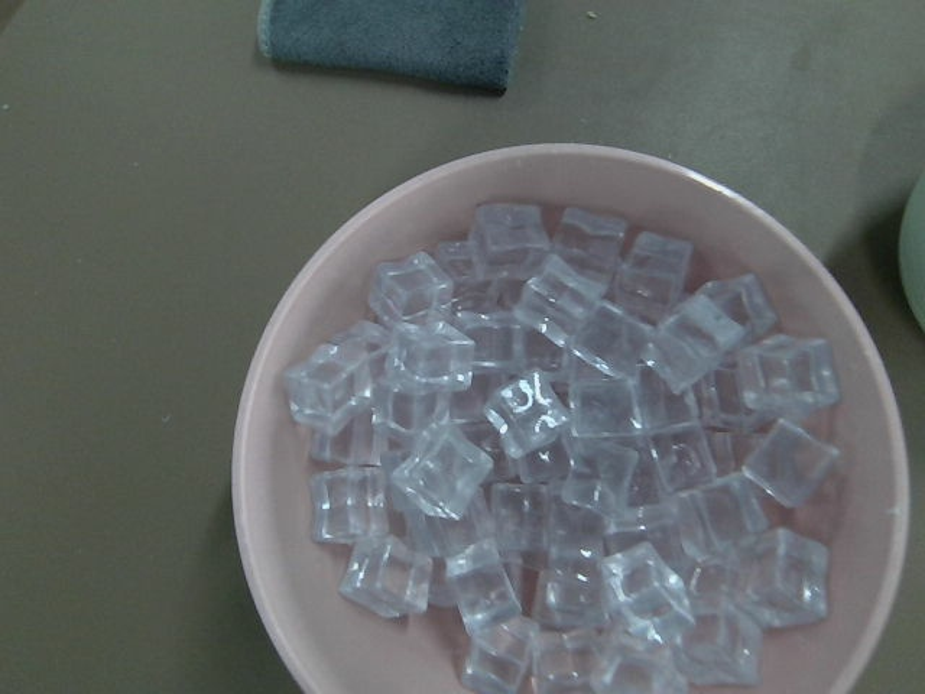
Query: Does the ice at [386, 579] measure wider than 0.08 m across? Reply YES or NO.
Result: NO
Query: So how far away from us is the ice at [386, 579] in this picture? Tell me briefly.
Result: Measured from the camera, the ice at [386, 579] is 0.239 m away.
